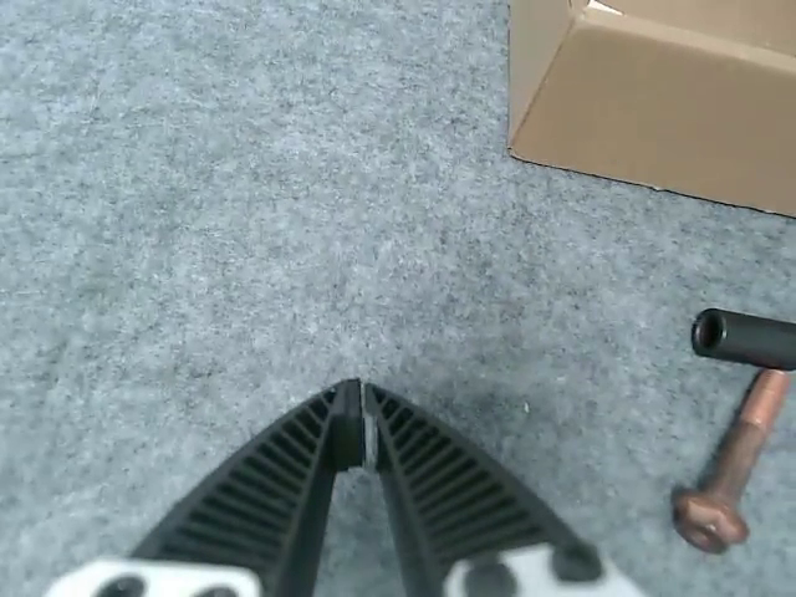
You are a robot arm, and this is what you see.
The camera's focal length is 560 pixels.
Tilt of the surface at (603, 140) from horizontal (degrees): 90
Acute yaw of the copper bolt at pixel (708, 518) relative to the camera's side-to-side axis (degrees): 44
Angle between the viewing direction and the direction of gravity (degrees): 28
